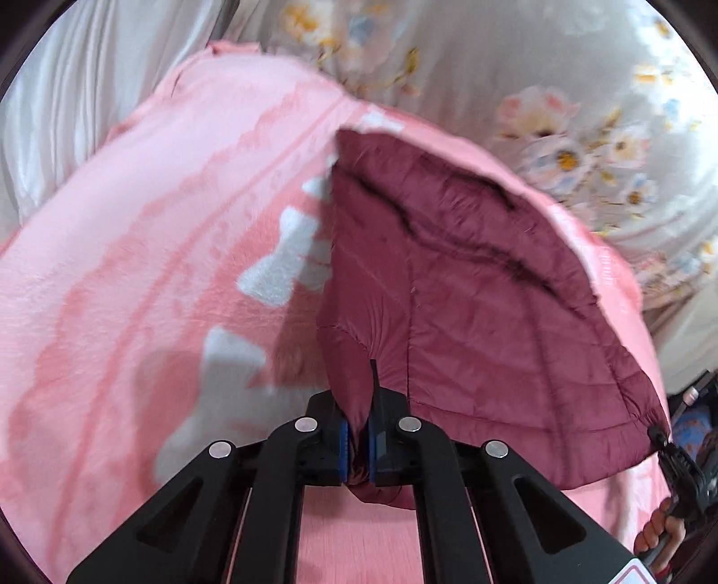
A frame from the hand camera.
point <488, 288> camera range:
256 mm
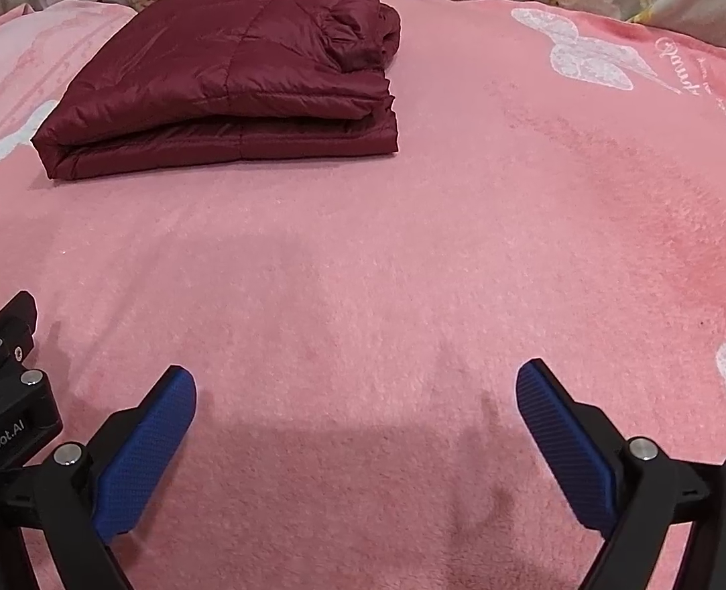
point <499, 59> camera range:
356 mm
